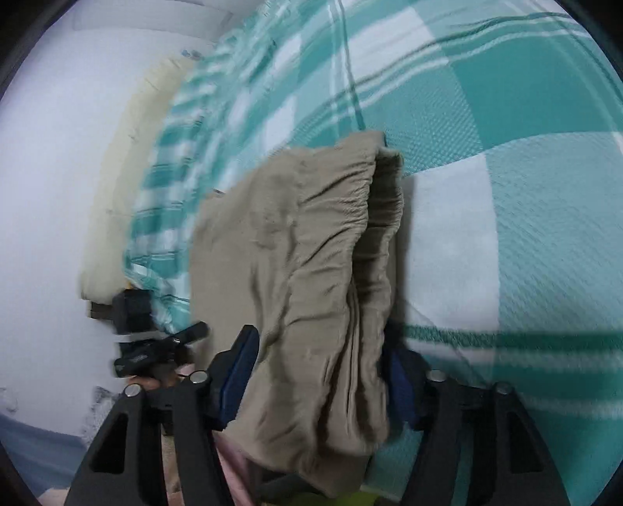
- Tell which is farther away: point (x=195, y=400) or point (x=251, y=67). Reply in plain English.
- Point (x=251, y=67), I'd say.
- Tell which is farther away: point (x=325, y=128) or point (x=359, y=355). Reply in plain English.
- Point (x=325, y=128), I'd say.
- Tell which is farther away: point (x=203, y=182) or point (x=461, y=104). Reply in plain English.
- Point (x=203, y=182), I'd say.
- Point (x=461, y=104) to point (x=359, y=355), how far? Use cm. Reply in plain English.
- Approximately 14.7 cm.
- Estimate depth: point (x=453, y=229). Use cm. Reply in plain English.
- It's about 9.7 cm away.
